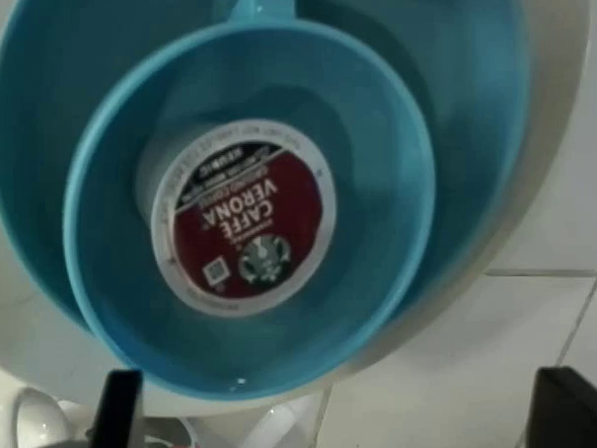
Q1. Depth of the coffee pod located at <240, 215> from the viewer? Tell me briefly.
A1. Looks like 18.0 centimeters.

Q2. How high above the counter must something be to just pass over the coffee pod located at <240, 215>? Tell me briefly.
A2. It reaches 6.9 centimeters.

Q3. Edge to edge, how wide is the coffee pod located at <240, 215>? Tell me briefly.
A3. That'd be about 4.8 centimeters.

